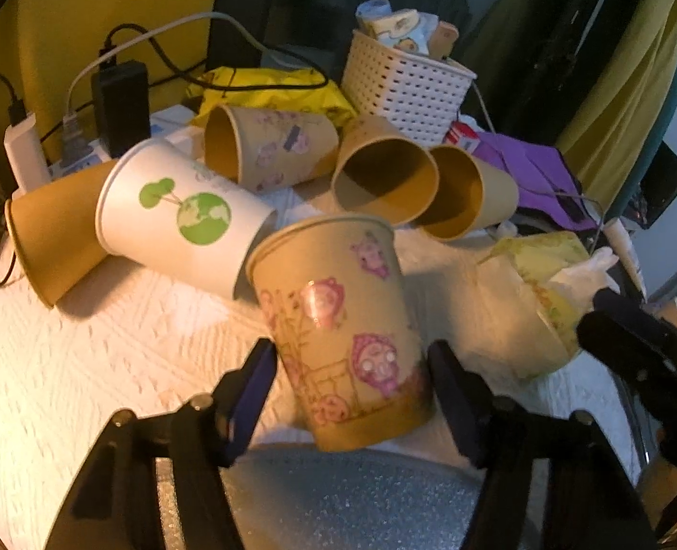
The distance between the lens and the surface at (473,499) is 111 mm.
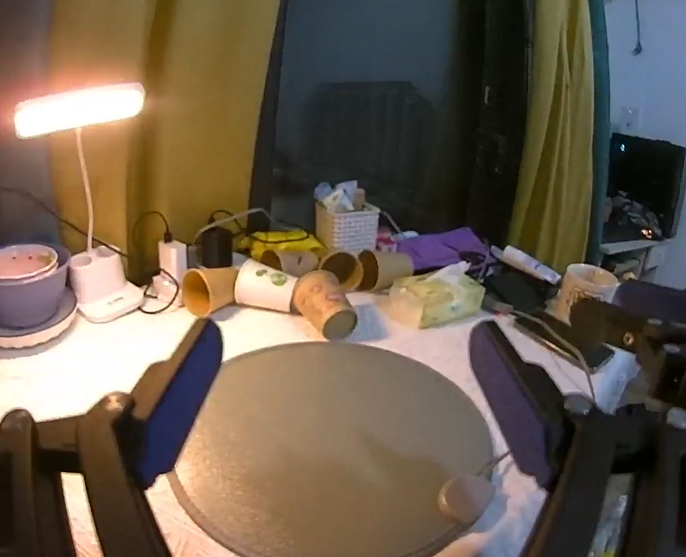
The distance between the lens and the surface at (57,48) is 321 mm.
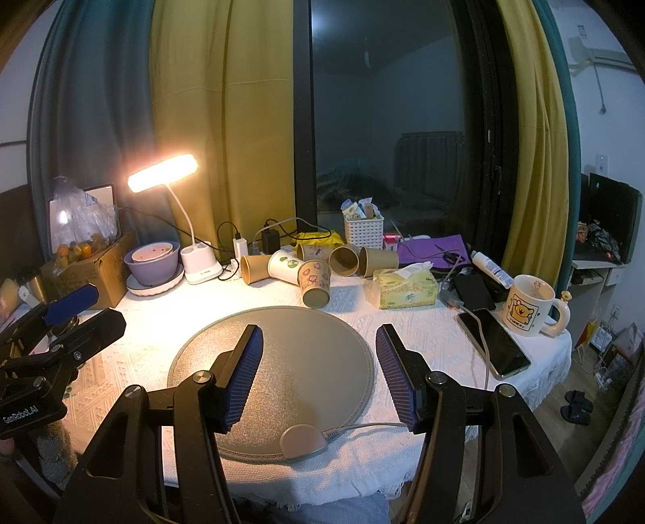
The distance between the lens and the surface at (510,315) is 350 mm.
